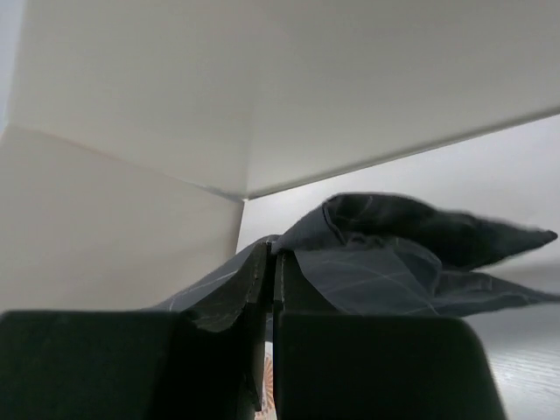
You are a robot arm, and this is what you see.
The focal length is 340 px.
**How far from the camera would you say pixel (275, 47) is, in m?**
0.40 m.

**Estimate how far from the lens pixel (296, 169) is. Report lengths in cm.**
73 cm.

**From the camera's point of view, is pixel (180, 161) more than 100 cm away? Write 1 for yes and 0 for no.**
0

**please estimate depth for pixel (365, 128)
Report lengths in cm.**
54 cm.

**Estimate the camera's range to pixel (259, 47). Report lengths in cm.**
40 cm.

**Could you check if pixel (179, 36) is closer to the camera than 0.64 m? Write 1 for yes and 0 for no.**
1

